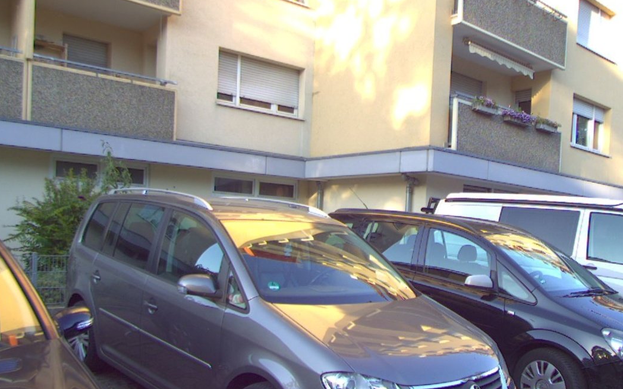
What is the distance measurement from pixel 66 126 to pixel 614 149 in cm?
1523

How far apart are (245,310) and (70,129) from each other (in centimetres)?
900

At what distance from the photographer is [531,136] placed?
14184mm

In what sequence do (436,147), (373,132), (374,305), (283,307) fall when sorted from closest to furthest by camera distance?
(283,307) < (374,305) < (436,147) < (373,132)

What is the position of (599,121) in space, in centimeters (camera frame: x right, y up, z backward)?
(888, 216, -1815)

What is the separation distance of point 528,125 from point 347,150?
4341mm

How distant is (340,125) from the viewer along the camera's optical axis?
14.6m

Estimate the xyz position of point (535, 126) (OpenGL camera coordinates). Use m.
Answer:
(5.43, 1.57, -14.31)

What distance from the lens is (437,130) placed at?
12.4m

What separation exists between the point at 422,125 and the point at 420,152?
43.2 inches

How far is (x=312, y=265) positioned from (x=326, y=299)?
189 cm

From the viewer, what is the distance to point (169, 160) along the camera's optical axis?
12.4 meters

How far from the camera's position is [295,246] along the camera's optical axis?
4.45 meters

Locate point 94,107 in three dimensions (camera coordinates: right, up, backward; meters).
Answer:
(-4.23, 1.61, -11.91)

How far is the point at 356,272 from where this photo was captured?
168 inches

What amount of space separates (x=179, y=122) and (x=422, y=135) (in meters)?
5.31

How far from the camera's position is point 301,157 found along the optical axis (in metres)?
14.3

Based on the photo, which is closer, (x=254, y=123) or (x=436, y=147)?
(x=436, y=147)

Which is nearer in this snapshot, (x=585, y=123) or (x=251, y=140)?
(x=251, y=140)

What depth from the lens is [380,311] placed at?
351 centimetres

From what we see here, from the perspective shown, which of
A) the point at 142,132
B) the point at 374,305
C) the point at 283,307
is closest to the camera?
the point at 283,307

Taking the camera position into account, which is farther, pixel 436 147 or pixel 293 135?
pixel 293 135

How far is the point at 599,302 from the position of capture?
4.69 m
